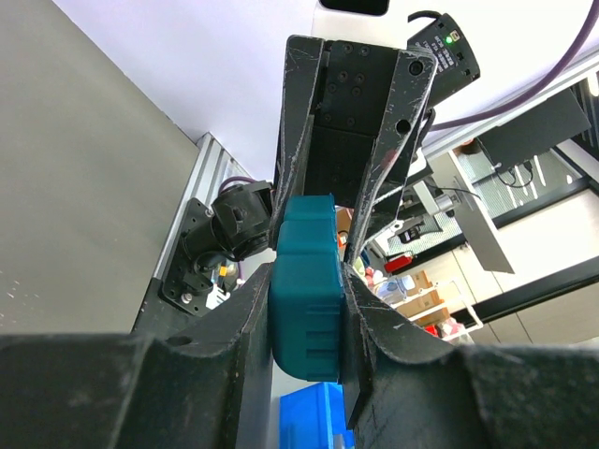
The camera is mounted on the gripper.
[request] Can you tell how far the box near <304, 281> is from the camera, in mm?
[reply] 115 millimeters
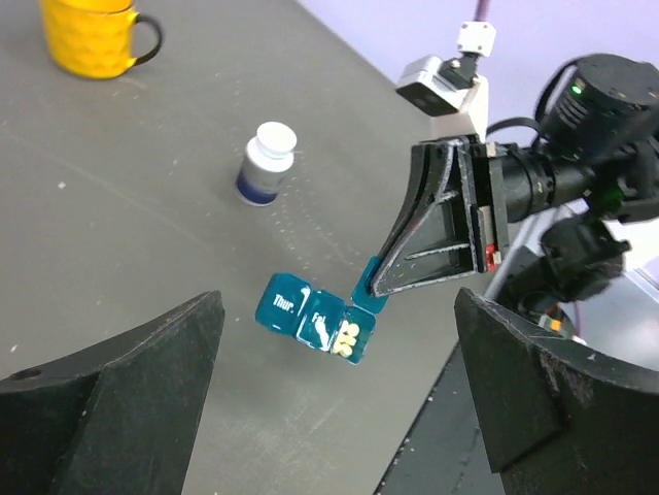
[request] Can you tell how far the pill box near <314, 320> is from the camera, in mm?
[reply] 281 millimeters
